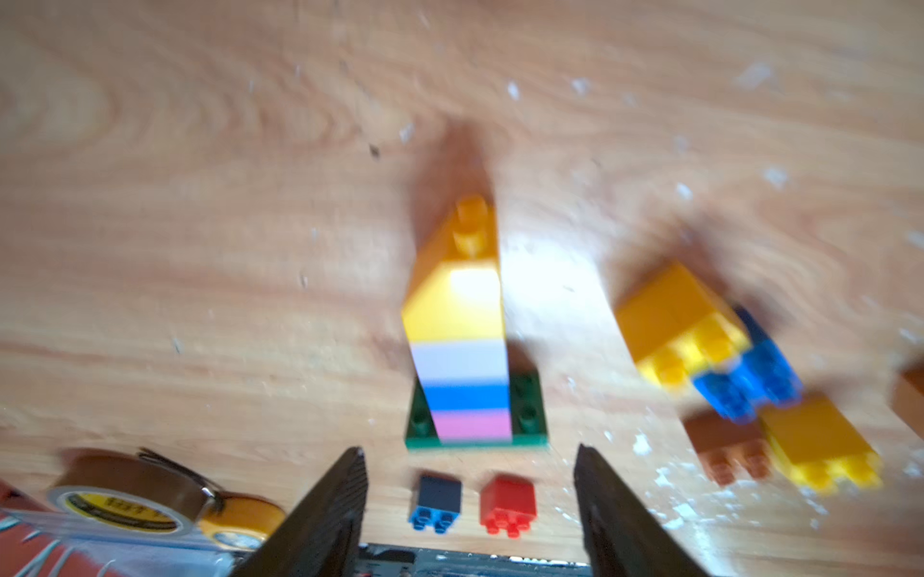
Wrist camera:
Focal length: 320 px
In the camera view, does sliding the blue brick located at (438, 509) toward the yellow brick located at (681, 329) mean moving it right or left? Right
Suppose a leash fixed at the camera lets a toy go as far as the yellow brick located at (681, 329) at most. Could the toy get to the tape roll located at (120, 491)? No
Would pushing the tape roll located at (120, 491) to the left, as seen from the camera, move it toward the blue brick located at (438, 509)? No
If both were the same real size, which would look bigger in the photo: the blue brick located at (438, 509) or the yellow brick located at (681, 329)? The yellow brick
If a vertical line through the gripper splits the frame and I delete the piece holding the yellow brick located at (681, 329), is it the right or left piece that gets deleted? Right
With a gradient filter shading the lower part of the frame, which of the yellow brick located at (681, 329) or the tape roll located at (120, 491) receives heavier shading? The tape roll
